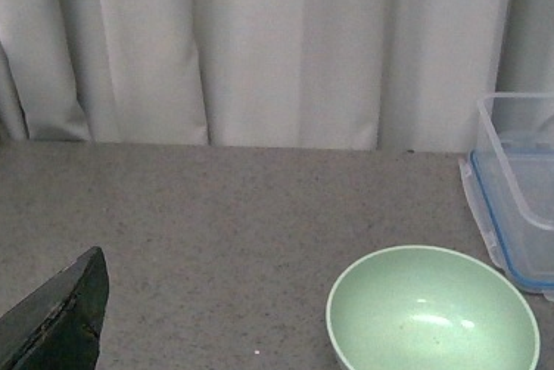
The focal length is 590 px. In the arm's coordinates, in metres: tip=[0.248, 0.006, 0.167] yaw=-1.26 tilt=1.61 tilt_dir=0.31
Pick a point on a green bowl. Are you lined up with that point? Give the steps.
Green bowl: at (433, 338)
Going straight down, the gripper lands: below the picture
Offset right in the picture ≈ 0.088 m
Offset up in the picture ≈ 0.229 m
Picture right, in the arm's axes = (cos(yaw), sin(yaw)) = (cos(-1.26), sin(-1.26)) = (0.306, -0.952)
Picture up, in the arm's axes = (-sin(yaw), cos(yaw)) = (0.952, 0.306)
Move = offset right × picture right + offset up × picture up = 0.088 × (0.306, -0.952) + 0.229 × (0.952, 0.306) = (0.245, -0.014) m
Target = tip + move = (0.248, 0.006) + (0.245, -0.014) = (0.493, -0.008) m
Length of the move = √(0.245² + (-0.014)²) = 0.245 m
Lined up (within 0.02 m)? 0.245 ≥ 0.02, so no
